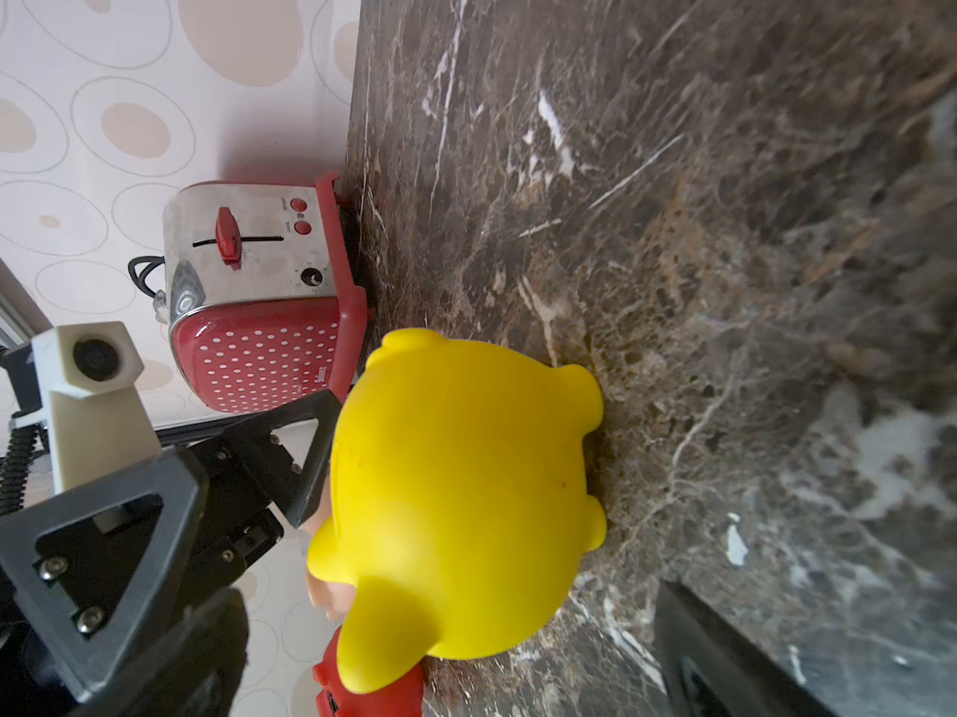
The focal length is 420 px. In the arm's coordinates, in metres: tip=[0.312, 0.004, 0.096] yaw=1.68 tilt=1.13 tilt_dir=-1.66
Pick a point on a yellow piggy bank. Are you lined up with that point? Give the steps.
Yellow piggy bank: at (462, 526)
Where the gripper would land if lowered vertically: (707, 507)
Gap right in the image ≈ -0.029 m
Gap up in the image ≈ -0.004 m
Image right, in the arm's axes = (cos(yaw), sin(yaw)) = (cos(1.68), sin(1.68)) = (-0.109, 0.994)
Image up, in the arm's axes = (-sin(yaw), cos(yaw)) = (-0.994, -0.109)
Move = gap right · image right + gap up · image up = -0.029 · (-0.109, 0.994) + (-0.004) · (-0.994, -0.109) = (0.007, -0.028) m
Goal = tip + move = (0.312, 0.004) + (0.007, -0.028) = (0.319, -0.024) m
Distance to move = √(0.007² + (-0.028)²) = 0.029 m
Lined up (within 0.02 m)? 0.029 ≥ 0.02, so no
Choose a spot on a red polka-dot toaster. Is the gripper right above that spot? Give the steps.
Red polka-dot toaster: at (263, 301)
Where the gripper would land if lowered vertically: (707, 507)
Gap right in the image ≈ -0.359 m
Gap up in the image ≈ 0.021 m
Image right, in the arm's axes = (cos(yaw), sin(yaw)) = (cos(1.68), sin(1.68)) = (-0.109, 0.994)
Image up, in the arm's axes = (-sin(yaw), cos(yaw)) = (-0.994, -0.109)
Move = gap right · image right + gap up · image up = -0.359 · (-0.109, 0.994) + 0.021 · (-0.994, -0.109) = (0.018, -0.359) m
Goal = tip + move = (0.312, 0.004) + (0.018, -0.359) = (0.330, -0.355) m
Distance to move = √(0.018² + (-0.359)²) = 0.359 m
Lined up (within 0.02 m)? 0.359 ≥ 0.02, so no
